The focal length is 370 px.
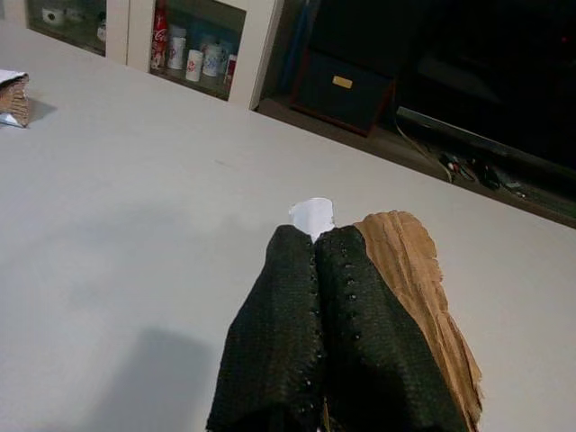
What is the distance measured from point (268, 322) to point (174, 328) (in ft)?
0.521

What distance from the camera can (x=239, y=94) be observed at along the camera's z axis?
95.6 cm

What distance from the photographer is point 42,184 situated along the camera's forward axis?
26.2 cm

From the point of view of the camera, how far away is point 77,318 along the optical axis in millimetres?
188

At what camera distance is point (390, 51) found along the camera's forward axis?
2.824 feet

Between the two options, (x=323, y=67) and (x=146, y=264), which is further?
(x=323, y=67)

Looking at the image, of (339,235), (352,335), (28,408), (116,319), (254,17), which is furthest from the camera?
(254,17)

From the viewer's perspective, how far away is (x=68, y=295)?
197 millimetres

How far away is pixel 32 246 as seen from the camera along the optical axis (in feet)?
0.710

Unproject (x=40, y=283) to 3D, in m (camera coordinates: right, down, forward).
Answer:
(-0.136, 0.039, 0.198)

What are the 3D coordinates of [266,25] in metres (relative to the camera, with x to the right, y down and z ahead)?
(-0.050, -0.448, 0.860)

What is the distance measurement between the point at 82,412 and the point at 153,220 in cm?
14.0

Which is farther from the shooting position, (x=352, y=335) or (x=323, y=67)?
(x=323, y=67)

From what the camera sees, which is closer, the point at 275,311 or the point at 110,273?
the point at 275,311

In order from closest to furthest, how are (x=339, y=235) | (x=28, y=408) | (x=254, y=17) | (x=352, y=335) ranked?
(x=352, y=335), (x=339, y=235), (x=28, y=408), (x=254, y=17)

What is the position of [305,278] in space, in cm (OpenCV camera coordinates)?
(0.3, 1.3, 7.0)

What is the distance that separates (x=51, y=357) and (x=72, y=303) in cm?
3.2

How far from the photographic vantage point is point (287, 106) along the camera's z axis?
3.247 ft

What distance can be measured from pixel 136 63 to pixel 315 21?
493mm

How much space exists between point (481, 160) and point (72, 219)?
3.566 feet

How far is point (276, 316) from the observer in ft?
0.200

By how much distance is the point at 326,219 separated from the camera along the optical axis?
0.396 feet

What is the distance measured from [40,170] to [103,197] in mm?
54
